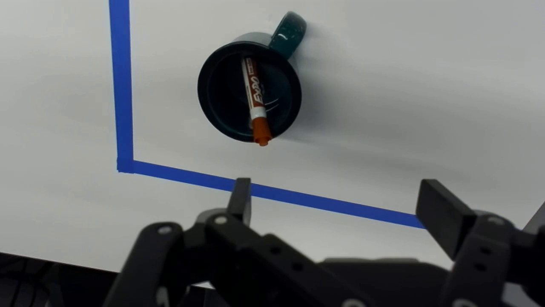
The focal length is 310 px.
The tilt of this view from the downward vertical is 29°.
